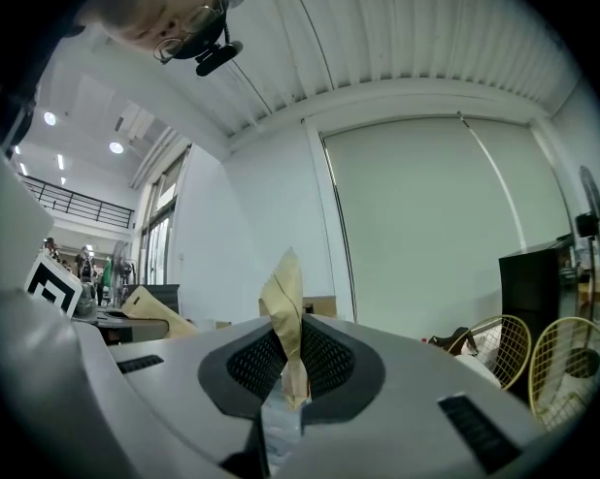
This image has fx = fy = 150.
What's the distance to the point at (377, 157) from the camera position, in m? Maybe 1.16 m.
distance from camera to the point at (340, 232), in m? It's roughly 0.98 m from the lens.
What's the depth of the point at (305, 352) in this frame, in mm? Roughly 91 mm.
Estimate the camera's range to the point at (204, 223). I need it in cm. 152 cm from the camera.
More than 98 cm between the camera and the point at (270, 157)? yes
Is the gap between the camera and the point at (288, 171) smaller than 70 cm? no
